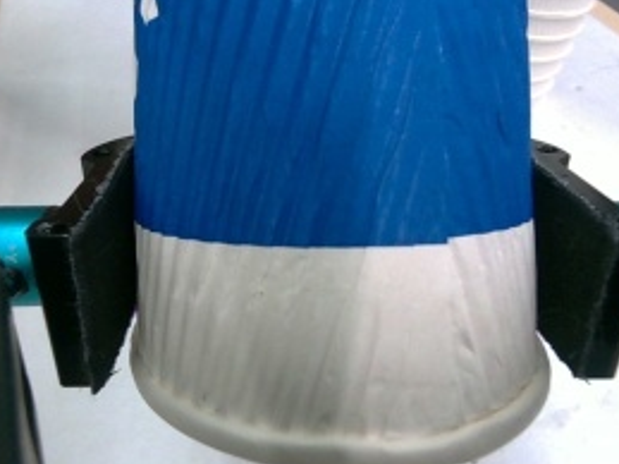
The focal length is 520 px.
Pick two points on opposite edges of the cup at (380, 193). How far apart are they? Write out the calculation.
Physical span ≈ 6.2 cm
Edges: (135, 193), (531, 193)
Span in pixels = 531 − 135 = 396 px
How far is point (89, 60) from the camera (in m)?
0.360
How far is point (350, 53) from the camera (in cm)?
6.4
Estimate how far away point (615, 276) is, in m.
0.077
